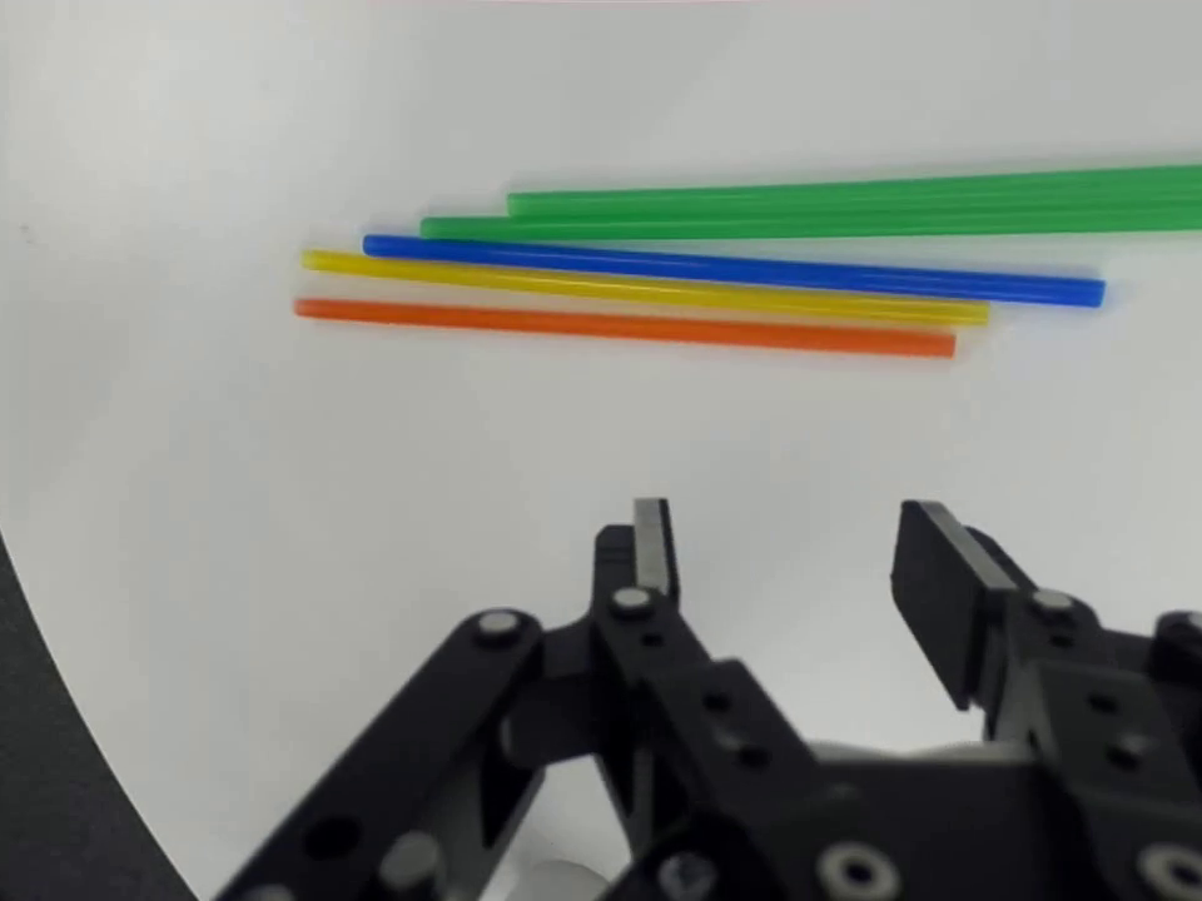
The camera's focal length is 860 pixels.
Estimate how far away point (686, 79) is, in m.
0.264
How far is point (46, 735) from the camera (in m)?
2.088
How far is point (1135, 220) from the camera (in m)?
0.238
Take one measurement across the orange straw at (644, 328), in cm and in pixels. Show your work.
Physical span ≈ 25.3 cm
Edges: (295, 310), (954, 345)
Span in pixels = sqrt((954 - 295)^2 + (345 - 310)^2) = 660 px
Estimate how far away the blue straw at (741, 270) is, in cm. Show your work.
Physical span ≈ 25.0 cm
Edges: (363, 245), (1102, 294)
Span in pixels = sqrt((1102 - 363)^2 + (294 - 245)^2) = 741 px
Depth = focal length * physical span / span in pixels = 860 * 25.0 / 741 = 29.0 cm
